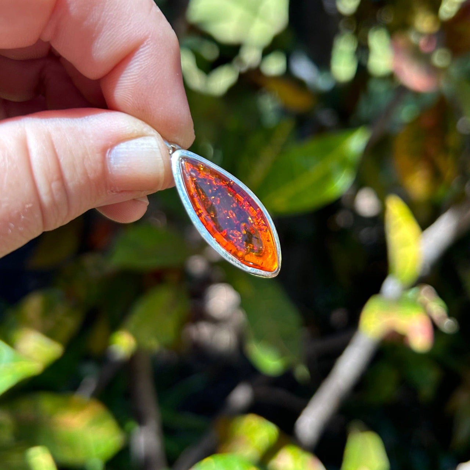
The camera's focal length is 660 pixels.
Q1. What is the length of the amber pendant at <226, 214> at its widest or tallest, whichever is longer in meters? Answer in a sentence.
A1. Judging from the image, the amber pendant at <226, 214> is about 0.035 m long.

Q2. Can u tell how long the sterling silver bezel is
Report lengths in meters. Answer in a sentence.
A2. Physically, the sterling silver bezel is about 0.033 m in length.

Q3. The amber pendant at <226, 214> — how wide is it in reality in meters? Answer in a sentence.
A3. The physical width of the amber pendant at <226, 214> comes out to 0.013 m.

